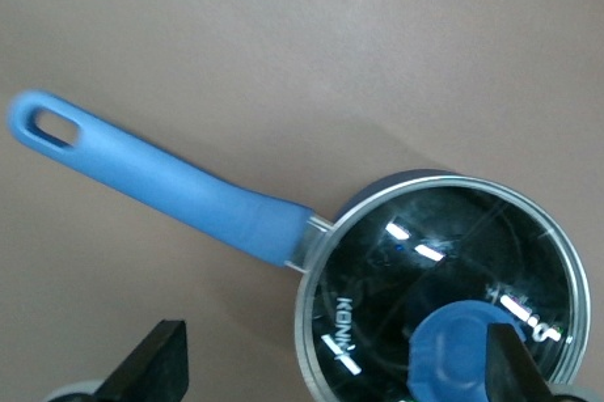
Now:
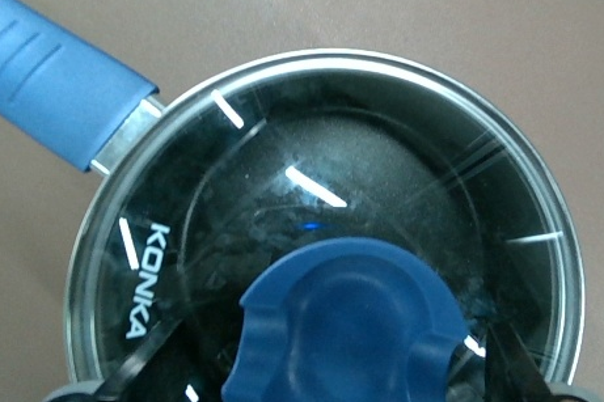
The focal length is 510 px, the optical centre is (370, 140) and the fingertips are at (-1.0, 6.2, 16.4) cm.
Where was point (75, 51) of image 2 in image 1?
[269, 205]
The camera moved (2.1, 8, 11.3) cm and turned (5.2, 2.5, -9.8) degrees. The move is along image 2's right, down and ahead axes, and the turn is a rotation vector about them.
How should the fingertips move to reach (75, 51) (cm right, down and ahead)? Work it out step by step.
In image 1: (269, 205)
Lens distortion: small
Without the rotation = (269, 205) rotated by (-5.2, -2.5, 9.8) degrees = (230, 233)
Shift in y = 233 - 51 = 182 px
Pixels from centre = 233 - 140 = 93 px
Depth = (focal length × move down - pixels from centre × move ahead) / shift = (510 × 8 - 93 × 11.3) / 182 = (4080 - 1050.9) / 182 = 3029.1 / 182 = 16.6 cm
Right of the camera = (x - centre x) × depth / focal length = (75 - 370) × 16.6 / 510 = -9.6 cm
Down from the camera = (y - centre y) × depth / focal length = (51 - 140) × 16.6 / 510 = -2.9 cm
From the fingertips = (right, down, depth) - fingertips = (-9.6, -2.9, 16.6) - (-1.0, 6.2, 16.4) = (-8.6, -9.1, 0.2) cm
Would closing now pinch that exact spot? no
